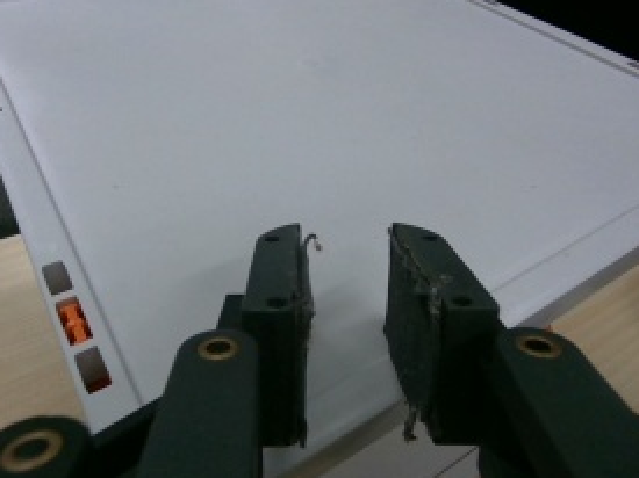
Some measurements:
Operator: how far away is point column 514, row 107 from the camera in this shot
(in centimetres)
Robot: 18.5 centimetres
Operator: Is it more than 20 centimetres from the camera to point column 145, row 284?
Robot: No
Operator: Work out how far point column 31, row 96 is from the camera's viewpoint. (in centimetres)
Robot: 16.7 centimetres
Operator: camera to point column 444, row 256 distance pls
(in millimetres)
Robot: 86 millimetres
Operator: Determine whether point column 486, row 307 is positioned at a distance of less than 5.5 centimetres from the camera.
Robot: No
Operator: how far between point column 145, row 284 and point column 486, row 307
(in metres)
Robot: 0.076 metres
